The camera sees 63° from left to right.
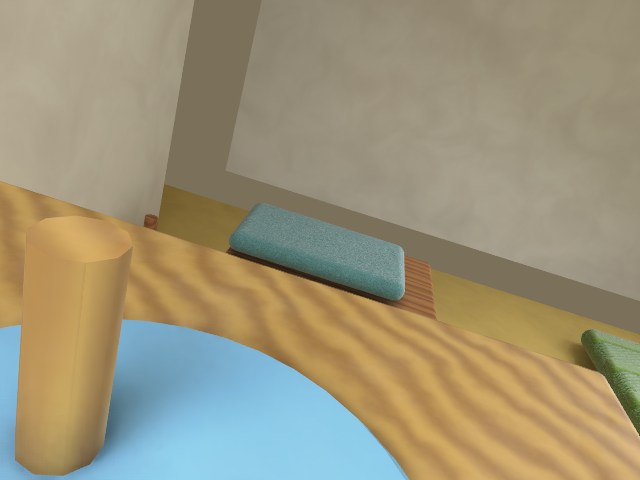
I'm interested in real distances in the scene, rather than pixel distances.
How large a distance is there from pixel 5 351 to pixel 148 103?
248.6cm

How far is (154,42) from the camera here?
7.910 ft

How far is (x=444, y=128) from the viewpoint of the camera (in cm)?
436.9

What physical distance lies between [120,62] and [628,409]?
9.729 ft

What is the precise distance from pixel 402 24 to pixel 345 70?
563 mm

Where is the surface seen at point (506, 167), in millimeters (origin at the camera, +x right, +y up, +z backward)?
(1567, 609, -4414)

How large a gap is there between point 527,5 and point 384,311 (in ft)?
13.839

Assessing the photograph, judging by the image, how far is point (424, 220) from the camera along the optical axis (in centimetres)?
468.5

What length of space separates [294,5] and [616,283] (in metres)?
3.645

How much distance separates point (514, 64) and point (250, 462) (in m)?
4.424

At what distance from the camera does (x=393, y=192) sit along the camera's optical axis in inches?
182.30

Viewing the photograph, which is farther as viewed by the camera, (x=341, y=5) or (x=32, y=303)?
(x=341, y=5)

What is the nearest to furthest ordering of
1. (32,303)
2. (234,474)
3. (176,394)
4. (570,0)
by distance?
(32,303), (234,474), (176,394), (570,0)

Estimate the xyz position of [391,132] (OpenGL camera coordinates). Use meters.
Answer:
(0.605, 0.909, -4.441)

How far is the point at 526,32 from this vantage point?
4022mm

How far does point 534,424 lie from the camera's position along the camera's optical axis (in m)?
0.375

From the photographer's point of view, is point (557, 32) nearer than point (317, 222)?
No

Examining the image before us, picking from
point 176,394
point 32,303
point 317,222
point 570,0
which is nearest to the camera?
point 32,303

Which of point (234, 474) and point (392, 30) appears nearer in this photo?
point (234, 474)

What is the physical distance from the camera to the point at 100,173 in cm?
229.3

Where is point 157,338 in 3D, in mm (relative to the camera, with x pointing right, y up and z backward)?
(-96, -58, -311)

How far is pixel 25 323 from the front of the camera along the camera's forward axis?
0.619 feet

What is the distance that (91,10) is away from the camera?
1.851 m
